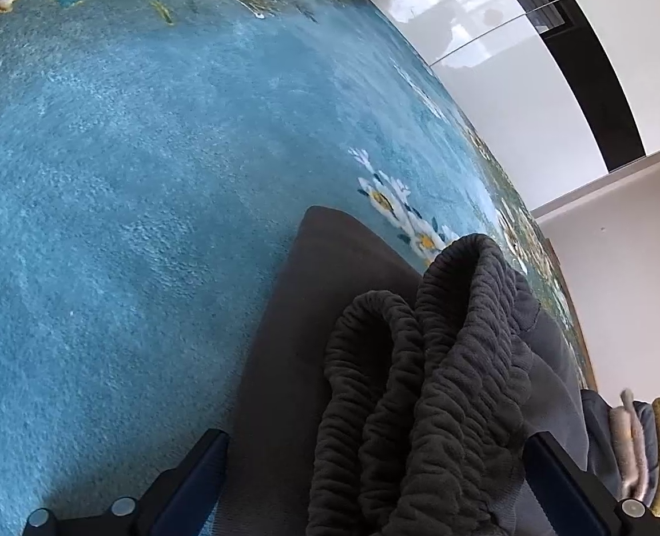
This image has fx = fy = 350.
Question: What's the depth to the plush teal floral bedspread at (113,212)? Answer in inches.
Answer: 5 in

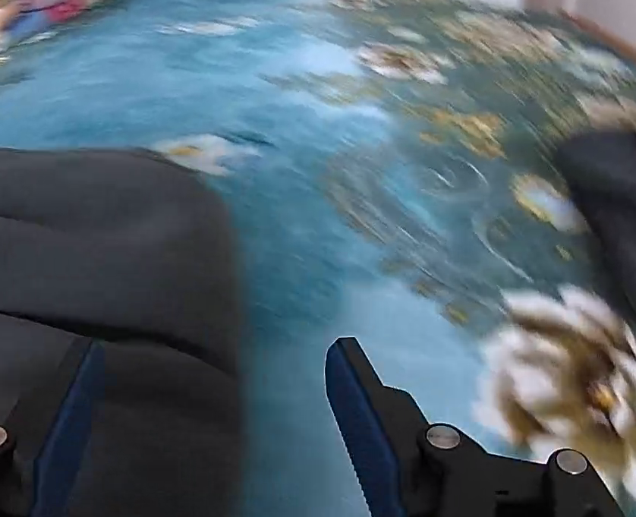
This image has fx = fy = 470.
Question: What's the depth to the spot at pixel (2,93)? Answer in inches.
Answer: 21 in

